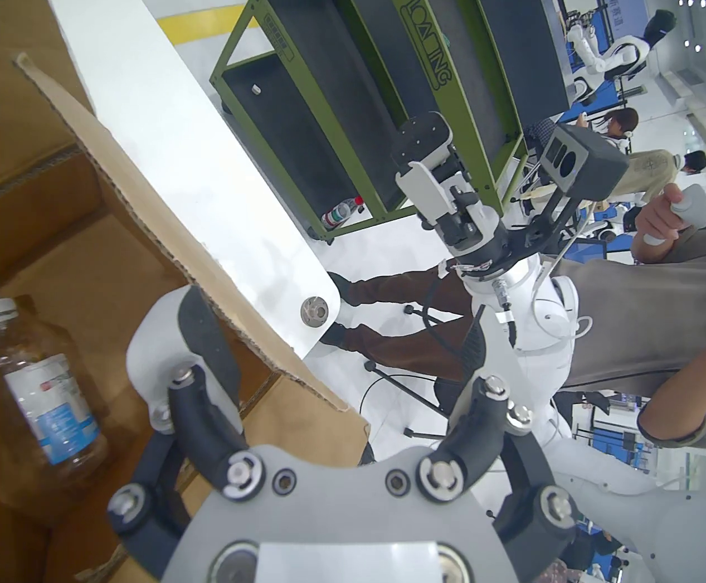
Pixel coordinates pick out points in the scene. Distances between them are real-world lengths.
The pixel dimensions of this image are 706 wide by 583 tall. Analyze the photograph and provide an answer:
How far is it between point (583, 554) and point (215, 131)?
4491 mm

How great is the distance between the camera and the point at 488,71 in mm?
714

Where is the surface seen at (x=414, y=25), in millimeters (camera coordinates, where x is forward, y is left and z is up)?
(480, -117, 507)

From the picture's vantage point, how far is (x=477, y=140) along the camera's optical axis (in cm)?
56.5

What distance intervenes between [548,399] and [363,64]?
3.501 feet

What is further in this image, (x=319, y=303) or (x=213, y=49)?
(x=213, y=49)

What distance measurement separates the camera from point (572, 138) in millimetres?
190

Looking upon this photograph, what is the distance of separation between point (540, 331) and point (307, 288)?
342mm

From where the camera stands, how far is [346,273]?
1.36 metres

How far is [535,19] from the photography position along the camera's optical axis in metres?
0.66

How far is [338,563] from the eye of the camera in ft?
0.15

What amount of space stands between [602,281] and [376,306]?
1.03 meters

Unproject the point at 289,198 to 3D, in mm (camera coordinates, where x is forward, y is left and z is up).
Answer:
(1144, 276, 404)

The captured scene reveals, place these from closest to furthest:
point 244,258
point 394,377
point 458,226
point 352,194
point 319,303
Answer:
point 458,226
point 244,258
point 319,303
point 352,194
point 394,377

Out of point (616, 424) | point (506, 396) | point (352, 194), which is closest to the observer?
point (506, 396)

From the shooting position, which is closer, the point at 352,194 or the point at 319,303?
the point at 319,303

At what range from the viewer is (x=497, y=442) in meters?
0.07

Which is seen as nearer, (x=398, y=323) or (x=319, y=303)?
(x=319, y=303)

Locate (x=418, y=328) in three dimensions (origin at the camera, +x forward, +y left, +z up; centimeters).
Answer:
(168.5, -41.4, -23.3)

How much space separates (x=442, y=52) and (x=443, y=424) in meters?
2.03

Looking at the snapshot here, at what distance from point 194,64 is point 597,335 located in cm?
143.6

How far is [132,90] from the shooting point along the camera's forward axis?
0.973 feet

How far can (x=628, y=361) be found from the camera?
1.535 ft
